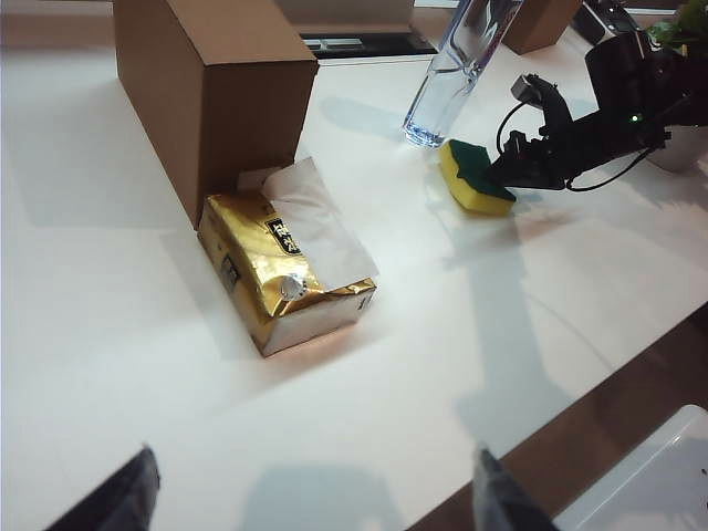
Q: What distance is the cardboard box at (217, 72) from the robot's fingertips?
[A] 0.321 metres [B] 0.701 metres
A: A
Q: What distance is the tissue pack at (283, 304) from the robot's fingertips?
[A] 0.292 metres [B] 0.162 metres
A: A
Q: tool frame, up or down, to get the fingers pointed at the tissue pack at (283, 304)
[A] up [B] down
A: B
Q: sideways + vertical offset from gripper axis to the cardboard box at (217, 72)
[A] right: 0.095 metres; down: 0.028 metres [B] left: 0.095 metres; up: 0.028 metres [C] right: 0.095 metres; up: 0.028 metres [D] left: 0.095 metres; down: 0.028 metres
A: B
